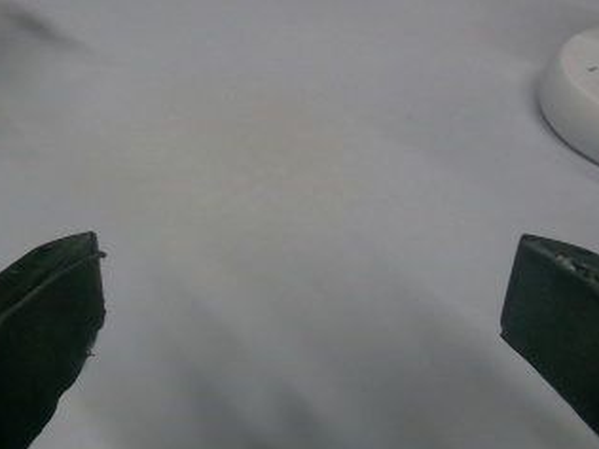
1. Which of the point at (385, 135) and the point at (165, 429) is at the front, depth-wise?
The point at (165, 429).
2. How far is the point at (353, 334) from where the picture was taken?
16.9 centimeters.
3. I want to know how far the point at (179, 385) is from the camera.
15.3 centimeters.
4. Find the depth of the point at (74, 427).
14.2 centimeters.
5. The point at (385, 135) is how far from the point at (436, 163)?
3.4 centimeters.
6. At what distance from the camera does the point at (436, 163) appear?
23.1 centimeters.
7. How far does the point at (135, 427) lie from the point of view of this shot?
14.3 centimeters.
